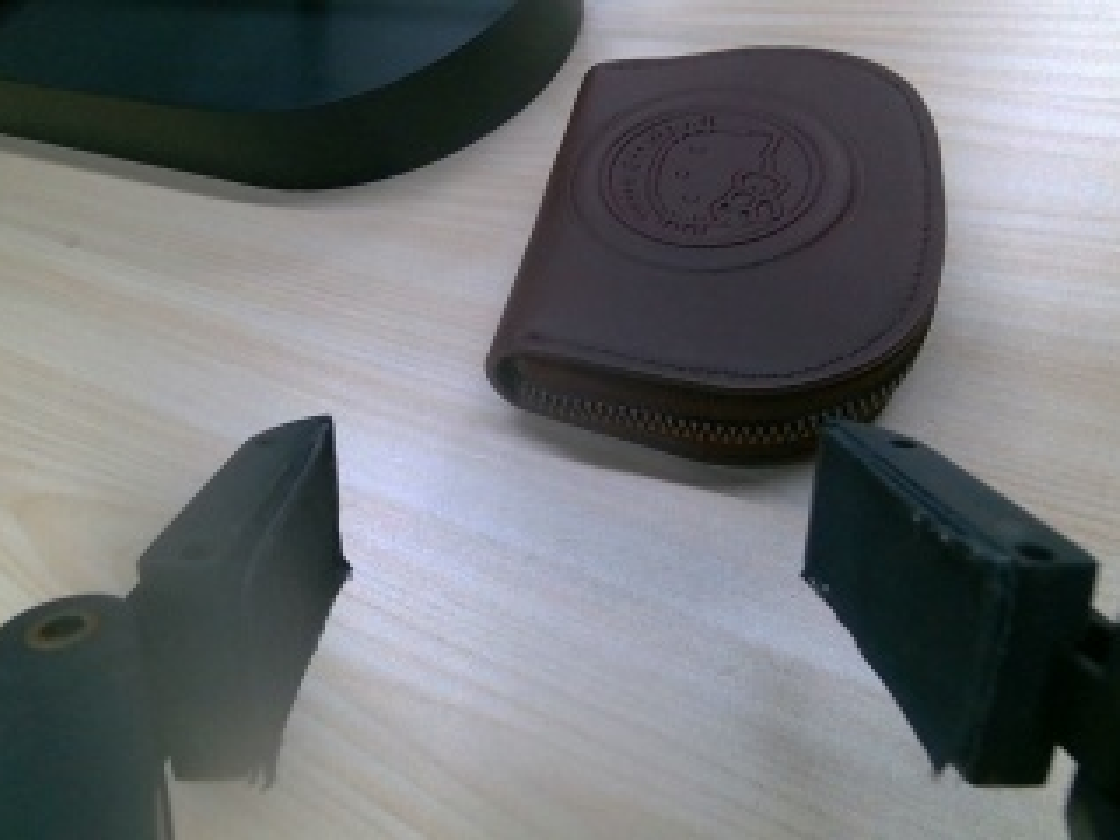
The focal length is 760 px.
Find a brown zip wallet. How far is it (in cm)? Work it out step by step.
Location: (726, 246)
Opposite edges: (546, 189), (931, 308)
Size in pixels = √((931 − 546)² + (308 − 189)²) = 403 px
Physical size ≈ 8.5 cm
Distance = focal length × physical size ÷ size in pixels = 760 × 8.5 ÷ 403 = 16.0 cm
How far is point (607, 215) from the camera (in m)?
0.168
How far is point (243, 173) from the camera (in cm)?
24.0
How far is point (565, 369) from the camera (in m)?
0.153
